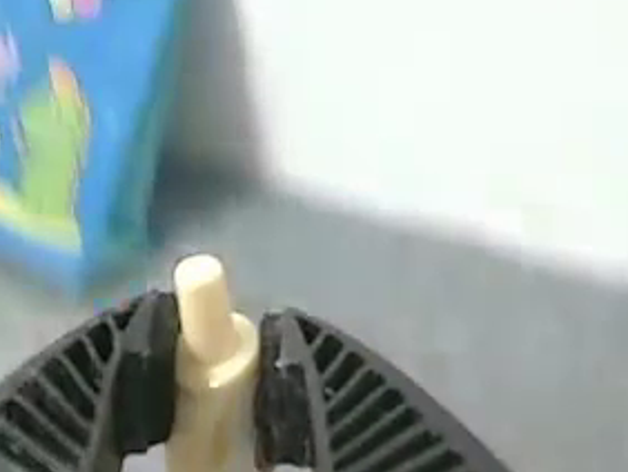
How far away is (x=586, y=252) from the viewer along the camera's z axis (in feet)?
2.017

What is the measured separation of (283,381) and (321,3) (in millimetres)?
544

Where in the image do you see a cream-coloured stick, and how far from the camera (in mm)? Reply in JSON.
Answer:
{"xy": [208, 450], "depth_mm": 128}

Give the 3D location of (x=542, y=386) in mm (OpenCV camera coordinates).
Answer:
(120, 78, 542)

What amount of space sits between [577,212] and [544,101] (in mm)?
73

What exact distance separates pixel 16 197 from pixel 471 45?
33.4 cm

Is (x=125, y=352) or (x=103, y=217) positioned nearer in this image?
(x=125, y=352)

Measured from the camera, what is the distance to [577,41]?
542mm

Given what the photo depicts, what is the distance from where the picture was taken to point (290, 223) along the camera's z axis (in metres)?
0.697

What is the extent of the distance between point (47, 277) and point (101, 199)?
3.22 inches

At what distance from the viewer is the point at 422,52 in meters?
0.608

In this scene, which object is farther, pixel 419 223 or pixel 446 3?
pixel 419 223

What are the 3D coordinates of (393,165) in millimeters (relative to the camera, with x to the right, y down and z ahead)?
(53, -47, 673)

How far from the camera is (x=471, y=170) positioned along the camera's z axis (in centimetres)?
63.4

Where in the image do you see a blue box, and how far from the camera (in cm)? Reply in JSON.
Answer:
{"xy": [65, 74], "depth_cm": 68.5}

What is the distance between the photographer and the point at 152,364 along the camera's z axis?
116mm

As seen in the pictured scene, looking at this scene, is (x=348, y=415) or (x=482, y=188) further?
(x=482, y=188)

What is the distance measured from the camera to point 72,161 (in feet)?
2.211

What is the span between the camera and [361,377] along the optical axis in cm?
11.1
